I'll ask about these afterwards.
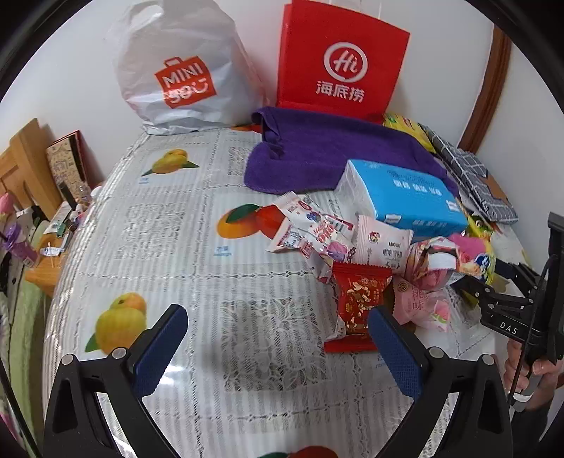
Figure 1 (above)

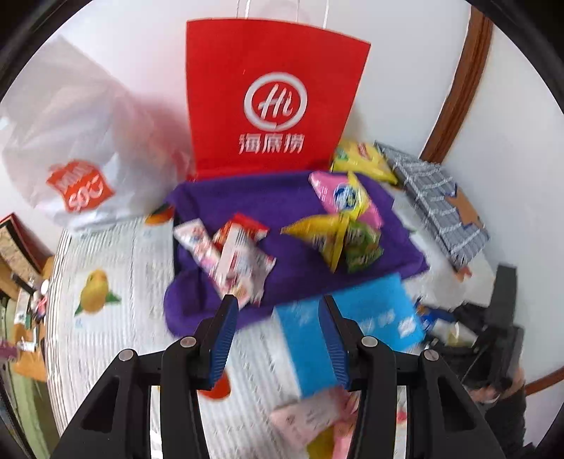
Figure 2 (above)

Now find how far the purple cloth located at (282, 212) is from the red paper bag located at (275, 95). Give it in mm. 173 mm
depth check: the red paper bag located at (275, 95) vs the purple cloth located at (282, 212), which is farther the purple cloth
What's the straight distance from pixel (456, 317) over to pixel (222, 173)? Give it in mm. 402 mm
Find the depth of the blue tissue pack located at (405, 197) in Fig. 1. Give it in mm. 187 mm
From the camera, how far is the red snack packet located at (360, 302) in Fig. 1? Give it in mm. 148 mm
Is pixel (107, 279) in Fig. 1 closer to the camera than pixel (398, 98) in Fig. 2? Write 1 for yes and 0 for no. 1
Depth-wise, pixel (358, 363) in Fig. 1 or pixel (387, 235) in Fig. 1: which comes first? pixel (358, 363) in Fig. 1
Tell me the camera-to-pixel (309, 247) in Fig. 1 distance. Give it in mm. 183 mm
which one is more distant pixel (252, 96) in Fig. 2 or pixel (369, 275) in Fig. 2 pixel (369, 275) in Fig. 2
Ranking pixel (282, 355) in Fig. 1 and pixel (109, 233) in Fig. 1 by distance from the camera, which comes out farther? pixel (109, 233) in Fig. 1
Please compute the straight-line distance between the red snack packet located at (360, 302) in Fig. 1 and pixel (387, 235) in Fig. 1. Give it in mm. 66 mm
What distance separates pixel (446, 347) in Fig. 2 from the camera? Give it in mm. 178 mm
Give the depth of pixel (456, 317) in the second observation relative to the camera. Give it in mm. 211 mm
